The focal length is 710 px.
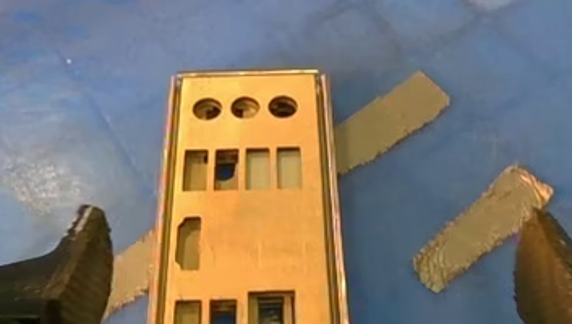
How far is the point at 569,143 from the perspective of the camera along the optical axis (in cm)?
20.7

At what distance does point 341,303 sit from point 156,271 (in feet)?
0.151

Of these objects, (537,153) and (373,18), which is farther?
(373,18)

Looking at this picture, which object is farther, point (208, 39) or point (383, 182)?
point (208, 39)

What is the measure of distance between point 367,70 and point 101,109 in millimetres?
86

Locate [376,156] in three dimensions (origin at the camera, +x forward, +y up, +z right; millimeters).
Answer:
(208, 1, 27)

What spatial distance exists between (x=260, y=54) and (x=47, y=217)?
8.6cm

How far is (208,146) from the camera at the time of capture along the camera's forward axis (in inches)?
7.75

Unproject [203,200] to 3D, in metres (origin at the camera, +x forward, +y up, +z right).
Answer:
(0.186, -0.010, -0.022)

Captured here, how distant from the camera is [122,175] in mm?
210

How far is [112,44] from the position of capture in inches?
9.58

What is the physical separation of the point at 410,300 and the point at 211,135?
0.071 meters

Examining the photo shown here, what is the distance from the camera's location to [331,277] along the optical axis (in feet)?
0.570

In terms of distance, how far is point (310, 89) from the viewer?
0.677ft

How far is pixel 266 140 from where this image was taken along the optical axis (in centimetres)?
19.7

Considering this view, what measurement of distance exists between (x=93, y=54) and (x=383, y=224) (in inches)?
4.59

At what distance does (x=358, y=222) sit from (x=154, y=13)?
4.37 inches

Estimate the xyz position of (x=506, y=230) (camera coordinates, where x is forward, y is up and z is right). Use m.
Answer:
(0.190, -0.019, 0.060)

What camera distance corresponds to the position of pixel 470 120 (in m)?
0.214

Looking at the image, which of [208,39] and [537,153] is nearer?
[537,153]

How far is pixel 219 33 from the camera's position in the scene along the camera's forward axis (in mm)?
243
